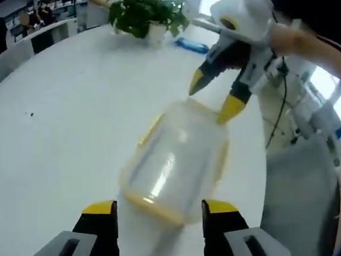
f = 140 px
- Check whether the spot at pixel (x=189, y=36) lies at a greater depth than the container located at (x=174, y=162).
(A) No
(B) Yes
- (B)
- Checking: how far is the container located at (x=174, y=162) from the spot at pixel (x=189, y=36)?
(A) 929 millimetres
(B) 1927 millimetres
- (A)
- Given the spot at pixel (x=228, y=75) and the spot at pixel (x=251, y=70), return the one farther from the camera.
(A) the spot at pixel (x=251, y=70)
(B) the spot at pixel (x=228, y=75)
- (B)
